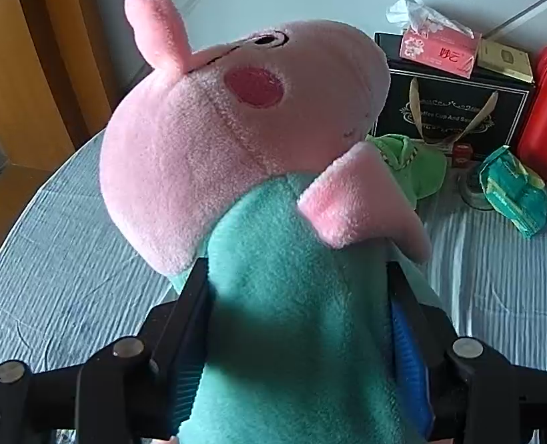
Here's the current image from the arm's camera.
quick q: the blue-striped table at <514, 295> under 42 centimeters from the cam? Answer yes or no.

no

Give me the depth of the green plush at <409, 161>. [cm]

58.7

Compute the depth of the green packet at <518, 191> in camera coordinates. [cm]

56.8

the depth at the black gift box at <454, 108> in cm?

62.3

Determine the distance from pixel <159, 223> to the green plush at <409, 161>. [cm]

52.9

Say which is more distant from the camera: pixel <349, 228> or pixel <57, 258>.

pixel <57, 258>

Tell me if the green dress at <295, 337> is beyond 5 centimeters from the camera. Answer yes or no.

yes

